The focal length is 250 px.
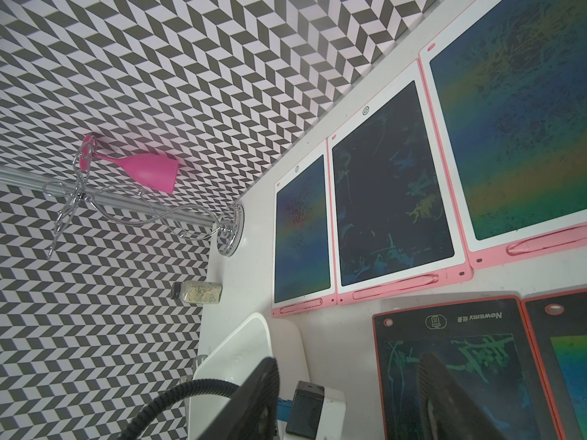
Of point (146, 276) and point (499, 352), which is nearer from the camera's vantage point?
point (499, 352)

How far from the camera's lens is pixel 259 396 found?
0.244ft

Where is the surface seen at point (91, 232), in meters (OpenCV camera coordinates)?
(-0.560, 0.035, 0.773)

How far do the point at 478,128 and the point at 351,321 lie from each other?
0.817 ft

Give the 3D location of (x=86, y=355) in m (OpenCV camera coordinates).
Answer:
(-0.528, 0.328, 0.703)

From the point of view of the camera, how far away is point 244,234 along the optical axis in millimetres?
654

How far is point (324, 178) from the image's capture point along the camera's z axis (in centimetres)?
42.5

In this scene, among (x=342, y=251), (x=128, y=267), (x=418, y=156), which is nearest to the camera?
(x=418, y=156)

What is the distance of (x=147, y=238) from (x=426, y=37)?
881 mm

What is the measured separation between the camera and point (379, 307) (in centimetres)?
28.0

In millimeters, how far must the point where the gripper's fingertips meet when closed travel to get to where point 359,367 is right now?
233

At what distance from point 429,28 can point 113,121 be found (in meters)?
0.568

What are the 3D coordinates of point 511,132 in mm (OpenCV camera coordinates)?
(200, -75, 203)

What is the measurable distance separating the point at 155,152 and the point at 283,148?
0.964ft

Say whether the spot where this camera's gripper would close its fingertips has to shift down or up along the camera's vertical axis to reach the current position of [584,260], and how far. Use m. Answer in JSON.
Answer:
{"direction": "up", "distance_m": 0.025}

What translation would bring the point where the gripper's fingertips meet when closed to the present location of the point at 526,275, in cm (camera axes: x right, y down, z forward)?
(17.9, -1.0, 8.5)

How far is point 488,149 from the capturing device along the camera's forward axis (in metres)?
0.216

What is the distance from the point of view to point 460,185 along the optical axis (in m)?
0.231

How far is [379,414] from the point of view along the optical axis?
25.2cm

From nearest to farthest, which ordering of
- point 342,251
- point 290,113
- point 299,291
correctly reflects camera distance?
point 342,251 < point 299,291 < point 290,113

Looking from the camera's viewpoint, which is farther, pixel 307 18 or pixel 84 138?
pixel 84 138

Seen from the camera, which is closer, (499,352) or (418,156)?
(499,352)

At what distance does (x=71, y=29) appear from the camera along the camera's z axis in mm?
381

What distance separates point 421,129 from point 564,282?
19.7 cm

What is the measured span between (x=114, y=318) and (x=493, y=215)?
0.914 metres

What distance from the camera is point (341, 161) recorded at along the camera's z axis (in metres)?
0.396

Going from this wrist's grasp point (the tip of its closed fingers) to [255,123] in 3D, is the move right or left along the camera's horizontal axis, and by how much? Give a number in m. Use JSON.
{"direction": "left", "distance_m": 0.084}
